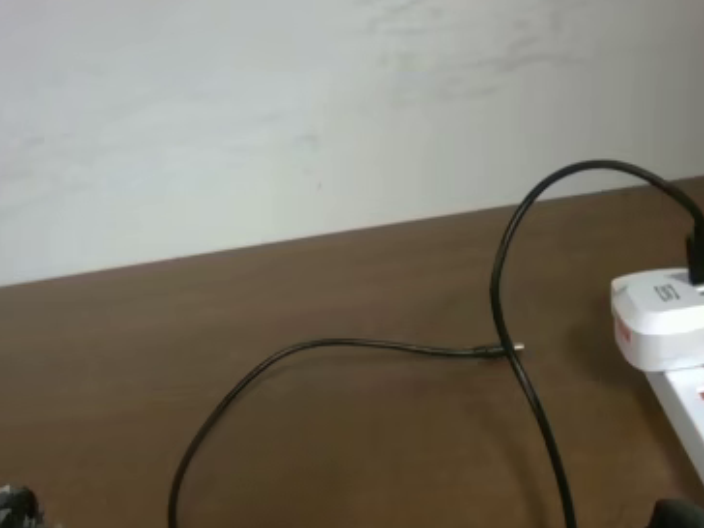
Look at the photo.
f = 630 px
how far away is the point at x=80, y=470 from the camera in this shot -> Estimated at 38.8 cm.
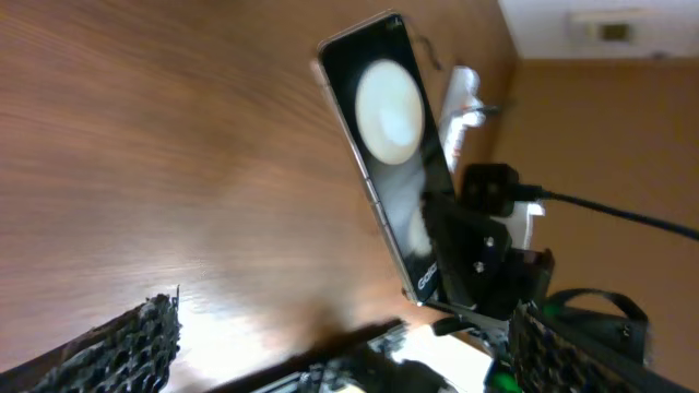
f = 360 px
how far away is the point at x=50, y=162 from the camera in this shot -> Estimated at 23.0 cm.
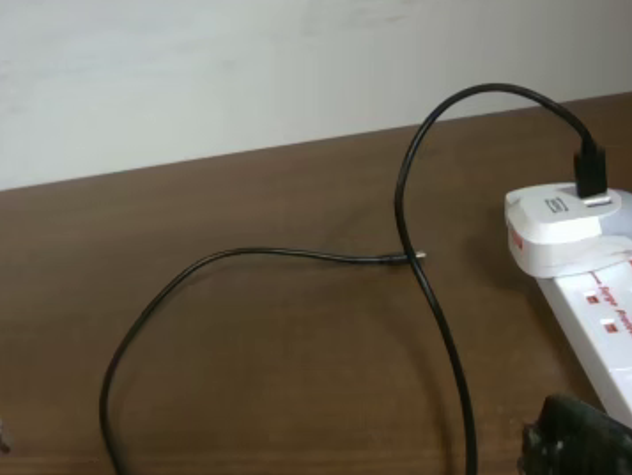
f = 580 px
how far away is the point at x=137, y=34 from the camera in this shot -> Estimated at 56.3 cm.
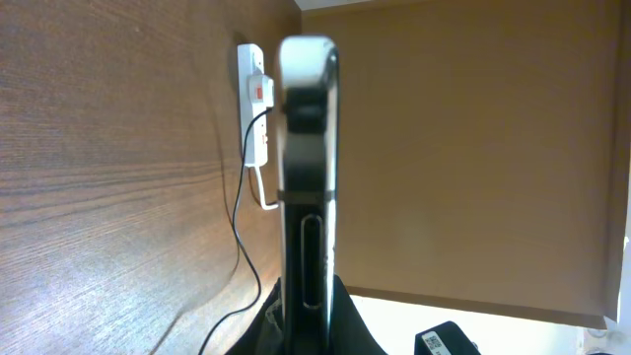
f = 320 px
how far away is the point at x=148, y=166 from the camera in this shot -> Estimated at 34.0 cm.
